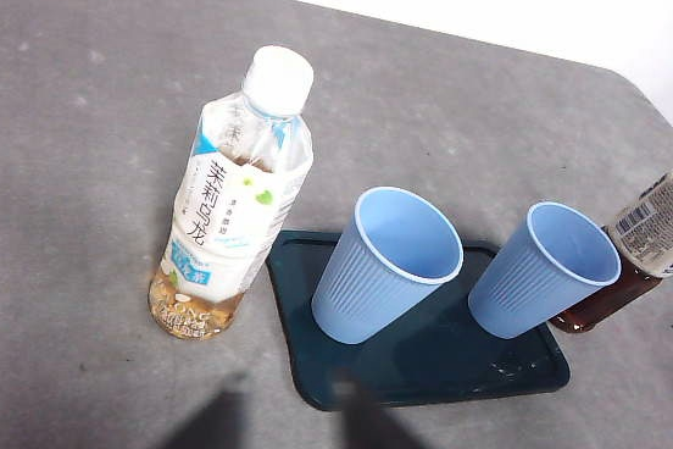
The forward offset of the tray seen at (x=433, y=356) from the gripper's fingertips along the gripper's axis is 29 cm.
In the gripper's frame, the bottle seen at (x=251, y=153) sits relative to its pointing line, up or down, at 2 cm up.
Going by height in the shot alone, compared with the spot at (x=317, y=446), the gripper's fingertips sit higher.
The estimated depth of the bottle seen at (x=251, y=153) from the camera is 27 cm.
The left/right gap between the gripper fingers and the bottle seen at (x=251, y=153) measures 2 cm left.
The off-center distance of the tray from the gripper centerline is 12 cm right.
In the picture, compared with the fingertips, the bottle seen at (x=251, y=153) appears higher.
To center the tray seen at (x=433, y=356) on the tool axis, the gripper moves 12 cm right and 17 cm down.
